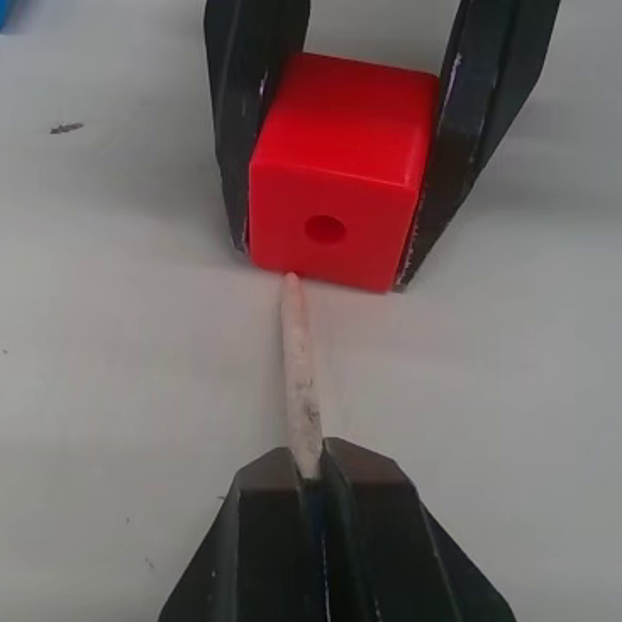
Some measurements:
The red block — how wide is it in reality? Tell me briefly.
A grasp on the red block requires a jaw opening of about 2.8 cm.
In this picture, how far from the camera is the red block? Tell me briefly.
In camera coordinates, the red block has a depth of 11.0 cm.
In the real world, how long is the red block? Tell me briefly.
The maximum extent of the red block is roughly 3.9 cm.
